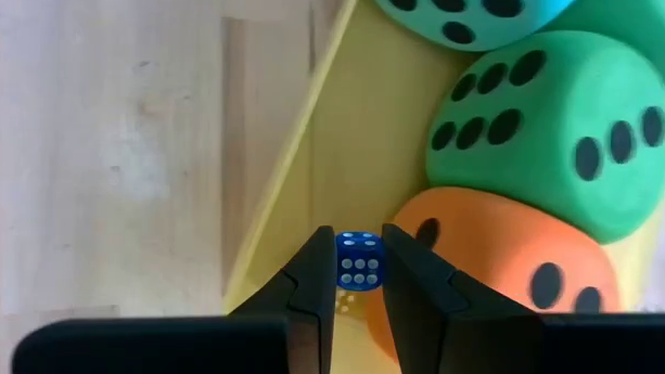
Prompt: The small blue die at (x=359, y=259) vs the spot at (x=588, y=248), which is nearer the lens?
Response: The small blue die at (x=359, y=259) is in front.

Prompt: Straight-line distance, the small blue die at (x=359, y=259) to the spot at (x=16, y=196)? Give it in mm.
Response: Just about 146 millimetres.

Prompt: Camera distance of the spot at (x=477, y=115)? Give it in mm.
Response: Maybe 167 millimetres.

Prompt: What distance is the spot at (x=468, y=164) from the camera at? Give it in mm.
Response: Somewhere near 158 millimetres.

